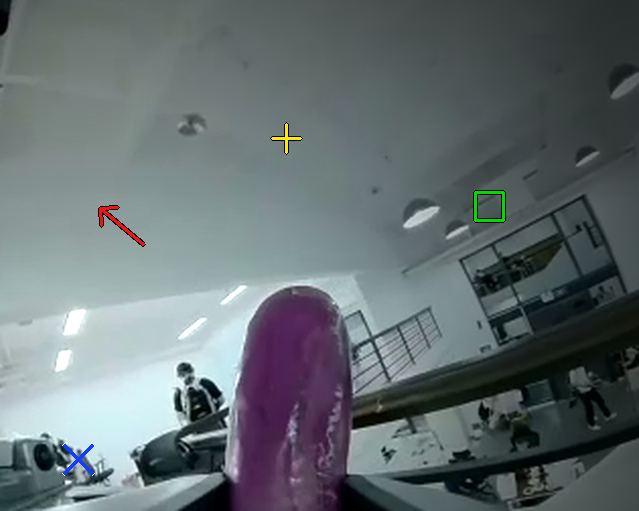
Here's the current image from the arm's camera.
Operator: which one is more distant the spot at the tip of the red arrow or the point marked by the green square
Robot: the point marked by the green square
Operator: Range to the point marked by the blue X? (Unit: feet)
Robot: 14.7 feet
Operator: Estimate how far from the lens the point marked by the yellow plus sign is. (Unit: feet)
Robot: 11.5 feet
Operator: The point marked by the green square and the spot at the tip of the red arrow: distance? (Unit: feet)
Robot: 22.8 feet
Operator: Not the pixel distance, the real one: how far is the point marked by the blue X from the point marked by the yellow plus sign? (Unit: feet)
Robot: 24.5 feet
